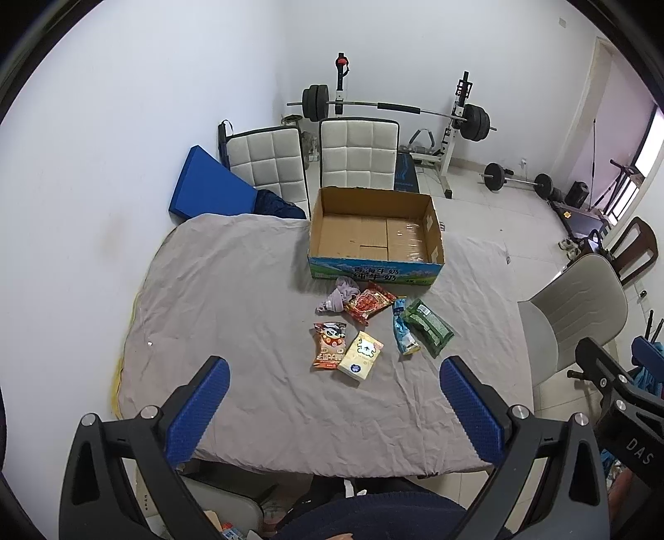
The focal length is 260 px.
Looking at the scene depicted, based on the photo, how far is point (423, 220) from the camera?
2.383ft

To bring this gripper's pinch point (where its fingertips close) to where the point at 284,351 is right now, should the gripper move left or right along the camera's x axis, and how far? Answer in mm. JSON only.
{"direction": "left", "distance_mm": 115}

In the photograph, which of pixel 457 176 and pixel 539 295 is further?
pixel 457 176

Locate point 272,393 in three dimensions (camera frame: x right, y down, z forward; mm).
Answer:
(-133, 236, 475)

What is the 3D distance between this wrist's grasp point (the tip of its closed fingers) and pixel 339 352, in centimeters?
41.2

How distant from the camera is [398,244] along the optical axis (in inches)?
27.34

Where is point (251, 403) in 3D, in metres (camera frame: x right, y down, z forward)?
(-0.179, 0.256, 0.460)

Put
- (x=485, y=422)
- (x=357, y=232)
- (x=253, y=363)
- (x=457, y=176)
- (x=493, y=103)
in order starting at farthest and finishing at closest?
1. (x=457, y=176)
2. (x=493, y=103)
3. (x=357, y=232)
4. (x=253, y=363)
5. (x=485, y=422)

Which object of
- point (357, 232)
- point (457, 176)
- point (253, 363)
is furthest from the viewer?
point (457, 176)

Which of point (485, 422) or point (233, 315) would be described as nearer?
point (485, 422)

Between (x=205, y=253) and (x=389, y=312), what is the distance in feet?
1.75

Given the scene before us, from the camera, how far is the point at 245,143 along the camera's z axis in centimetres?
97.1

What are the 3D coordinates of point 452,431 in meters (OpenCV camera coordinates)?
(0.241, 0.319, 0.425)

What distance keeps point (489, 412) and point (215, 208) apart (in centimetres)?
100.6

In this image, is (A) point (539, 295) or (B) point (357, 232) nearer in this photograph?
(B) point (357, 232)

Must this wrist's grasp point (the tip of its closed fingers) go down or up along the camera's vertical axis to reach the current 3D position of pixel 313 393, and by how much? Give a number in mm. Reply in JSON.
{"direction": "down", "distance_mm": 196}

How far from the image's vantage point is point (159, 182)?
61.9cm

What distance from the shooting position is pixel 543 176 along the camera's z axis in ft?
6.23

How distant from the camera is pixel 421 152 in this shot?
2048 millimetres

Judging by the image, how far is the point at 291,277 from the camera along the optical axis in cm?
63.2

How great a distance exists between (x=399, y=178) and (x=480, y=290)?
1.33 metres

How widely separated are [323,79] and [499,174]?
1.72 meters

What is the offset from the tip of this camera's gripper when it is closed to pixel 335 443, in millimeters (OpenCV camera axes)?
(-4, 285, 292)

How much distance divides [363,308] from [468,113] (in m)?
1.78

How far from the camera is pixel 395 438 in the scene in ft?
1.40

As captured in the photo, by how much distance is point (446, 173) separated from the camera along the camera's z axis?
2.08 metres

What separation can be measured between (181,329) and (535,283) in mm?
2014
